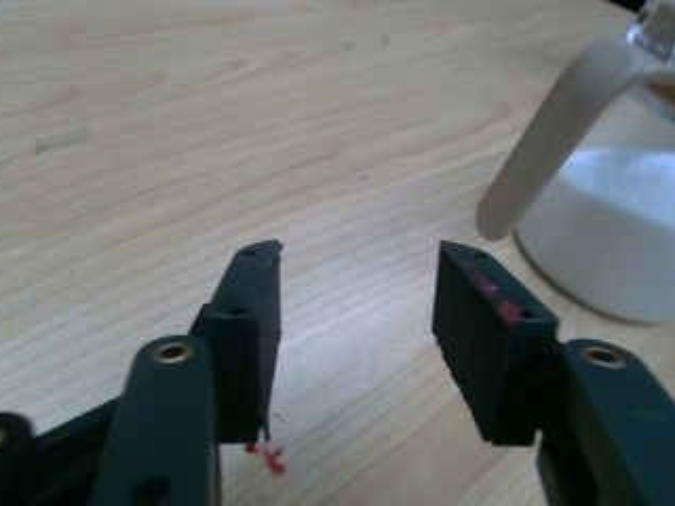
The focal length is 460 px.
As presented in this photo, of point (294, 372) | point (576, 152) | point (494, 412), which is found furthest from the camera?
point (576, 152)

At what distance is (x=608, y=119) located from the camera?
6.18 inches

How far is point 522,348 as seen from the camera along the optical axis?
0.073 meters

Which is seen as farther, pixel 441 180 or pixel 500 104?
pixel 500 104

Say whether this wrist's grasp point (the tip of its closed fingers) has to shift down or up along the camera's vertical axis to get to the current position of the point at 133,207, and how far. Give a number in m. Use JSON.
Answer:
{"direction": "up", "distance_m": 0.025}

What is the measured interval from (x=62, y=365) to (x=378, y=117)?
0.634ft

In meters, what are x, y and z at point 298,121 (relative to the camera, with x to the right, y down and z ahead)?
(-0.020, -0.067, 0.233)

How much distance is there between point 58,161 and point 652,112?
212 mm

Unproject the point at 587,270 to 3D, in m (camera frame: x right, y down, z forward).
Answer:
(0.093, 0.007, 0.174)

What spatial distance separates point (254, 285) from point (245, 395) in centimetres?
1.9

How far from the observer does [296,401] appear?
5.23 inches

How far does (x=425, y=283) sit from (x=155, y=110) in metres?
0.150

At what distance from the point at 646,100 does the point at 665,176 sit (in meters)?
0.026

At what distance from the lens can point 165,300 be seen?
146mm

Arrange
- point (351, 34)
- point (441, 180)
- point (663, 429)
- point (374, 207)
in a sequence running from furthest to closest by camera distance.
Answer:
1. point (351, 34)
2. point (441, 180)
3. point (374, 207)
4. point (663, 429)

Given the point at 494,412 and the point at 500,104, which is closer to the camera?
the point at 494,412

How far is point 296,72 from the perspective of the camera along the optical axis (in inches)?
10.57

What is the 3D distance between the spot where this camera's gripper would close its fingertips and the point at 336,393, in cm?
4.2

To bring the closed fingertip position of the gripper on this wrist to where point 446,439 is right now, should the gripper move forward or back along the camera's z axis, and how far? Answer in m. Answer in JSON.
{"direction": "forward", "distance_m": 0.021}

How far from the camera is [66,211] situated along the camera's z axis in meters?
0.163

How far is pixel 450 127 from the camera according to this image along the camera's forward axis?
10.18 inches

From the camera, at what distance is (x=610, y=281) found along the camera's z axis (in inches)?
6.75

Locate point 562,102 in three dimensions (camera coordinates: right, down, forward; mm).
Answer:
(65, -44, 135)

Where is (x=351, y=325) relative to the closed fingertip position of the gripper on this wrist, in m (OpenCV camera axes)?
(0.001, 0.017, 0.041)

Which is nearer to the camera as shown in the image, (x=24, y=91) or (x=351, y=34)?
(x=24, y=91)

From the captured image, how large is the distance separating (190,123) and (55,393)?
138 mm

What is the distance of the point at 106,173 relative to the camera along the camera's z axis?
18.0 cm
